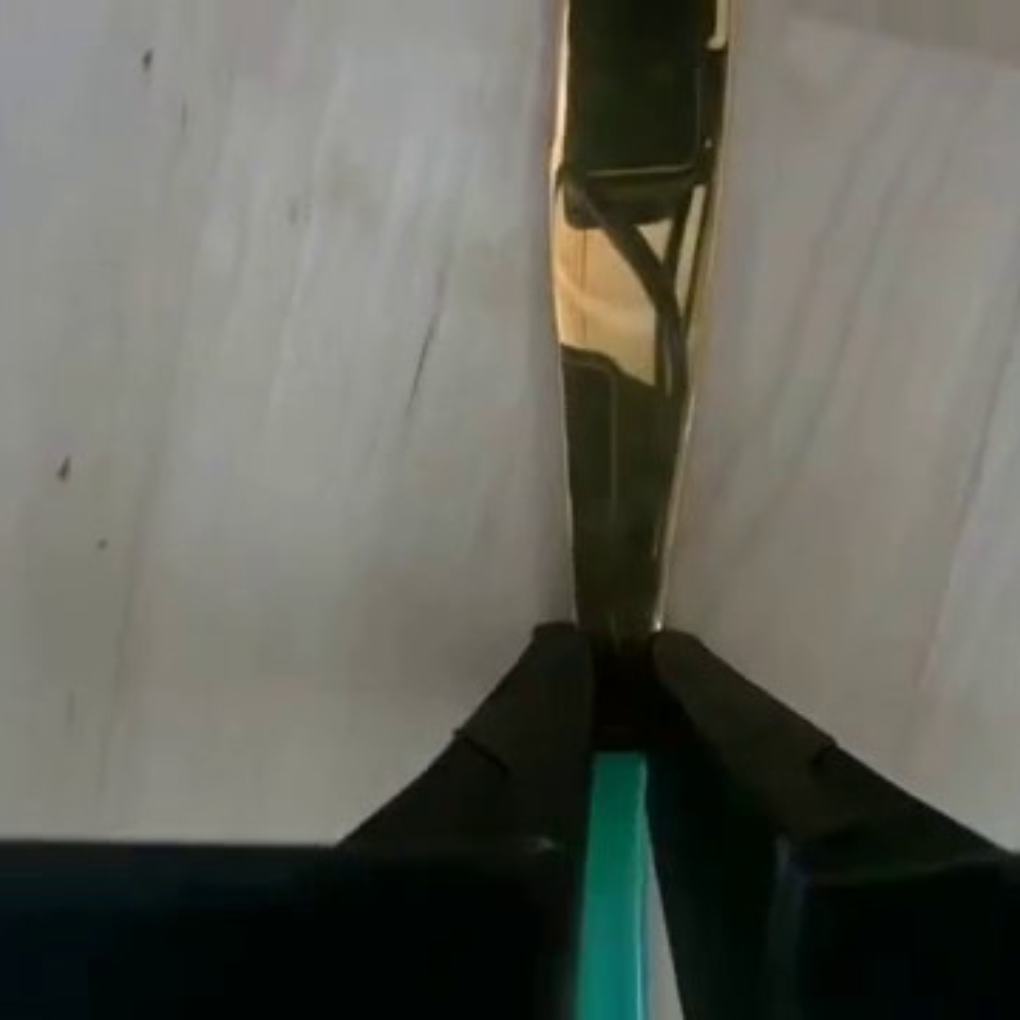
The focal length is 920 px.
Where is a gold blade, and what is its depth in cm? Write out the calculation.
Location: (644, 46)
Edges: (557, 314), (700, 326)
Span in pixels = sqrt((700 - 557)^2 + (326 - 314)^2) = 144 px
Physical span ≈ 1.3 cm
Distance = focal length * physical span / span in pixels = 920 * 1.3 / 144 = 8.3 cm
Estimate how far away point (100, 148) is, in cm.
7.7
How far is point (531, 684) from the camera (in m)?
0.081
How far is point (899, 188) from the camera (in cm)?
7.9
